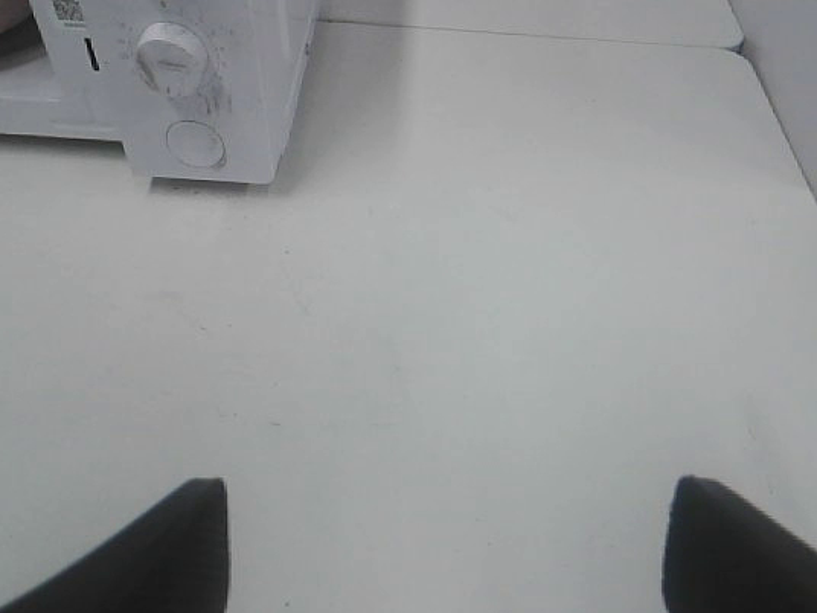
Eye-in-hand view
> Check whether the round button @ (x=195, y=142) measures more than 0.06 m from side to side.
no
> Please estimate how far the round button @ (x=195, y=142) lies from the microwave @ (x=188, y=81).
approx. 0.057 m
